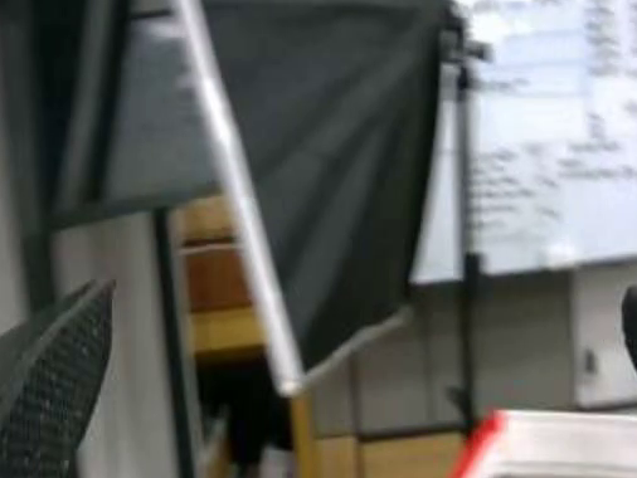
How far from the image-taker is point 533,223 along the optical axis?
2.237 metres

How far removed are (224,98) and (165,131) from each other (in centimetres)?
17.3

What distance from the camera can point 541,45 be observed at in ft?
7.213

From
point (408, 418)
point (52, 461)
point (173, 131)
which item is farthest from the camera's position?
point (408, 418)

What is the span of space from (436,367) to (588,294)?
64.5 cm

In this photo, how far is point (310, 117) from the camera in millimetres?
866

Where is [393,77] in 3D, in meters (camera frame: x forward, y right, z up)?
(0.913, 0.111, 0.179)

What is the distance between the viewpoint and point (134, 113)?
0.951m

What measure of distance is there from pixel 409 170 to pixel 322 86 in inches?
6.23

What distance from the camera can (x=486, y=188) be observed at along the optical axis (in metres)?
2.267

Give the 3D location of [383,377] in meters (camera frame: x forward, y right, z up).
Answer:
(2.591, 0.276, -0.448)

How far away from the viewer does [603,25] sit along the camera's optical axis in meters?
2.183

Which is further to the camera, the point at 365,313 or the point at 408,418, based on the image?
the point at 408,418

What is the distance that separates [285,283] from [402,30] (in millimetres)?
351

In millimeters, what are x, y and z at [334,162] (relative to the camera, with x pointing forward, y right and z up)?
(862, 22, 80)

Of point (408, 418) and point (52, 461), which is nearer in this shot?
point (52, 461)

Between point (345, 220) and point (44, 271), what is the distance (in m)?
0.410

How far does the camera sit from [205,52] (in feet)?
2.759

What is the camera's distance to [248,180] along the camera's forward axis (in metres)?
0.823

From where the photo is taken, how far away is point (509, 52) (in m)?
2.224

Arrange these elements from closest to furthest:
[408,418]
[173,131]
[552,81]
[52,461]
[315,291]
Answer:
[52,461]
[315,291]
[173,131]
[552,81]
[408,418]

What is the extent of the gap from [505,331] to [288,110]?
6.280 ft

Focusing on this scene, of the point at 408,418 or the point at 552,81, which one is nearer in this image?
the point at 552,81
